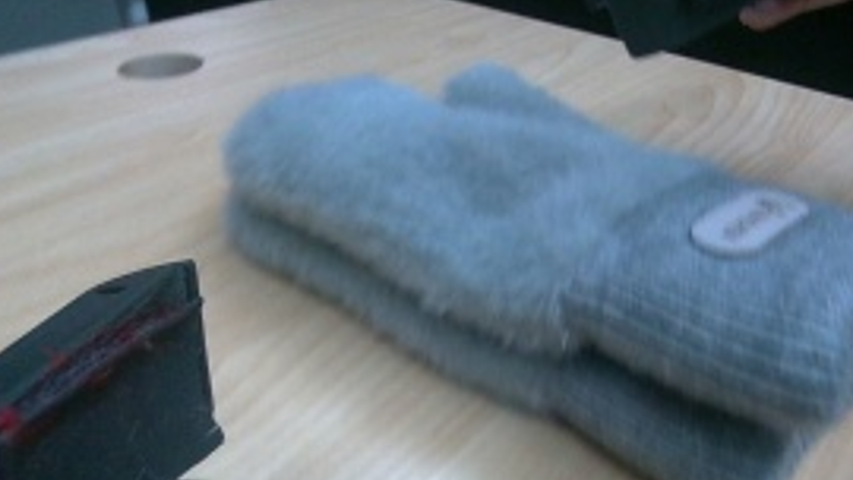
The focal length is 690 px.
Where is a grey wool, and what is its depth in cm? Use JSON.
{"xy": [642, 292], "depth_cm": 15.6}
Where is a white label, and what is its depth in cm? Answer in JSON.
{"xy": [750, 219], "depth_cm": 16.4}
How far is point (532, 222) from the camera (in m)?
0.183
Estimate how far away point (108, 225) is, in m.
0.272
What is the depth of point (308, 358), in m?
0.212
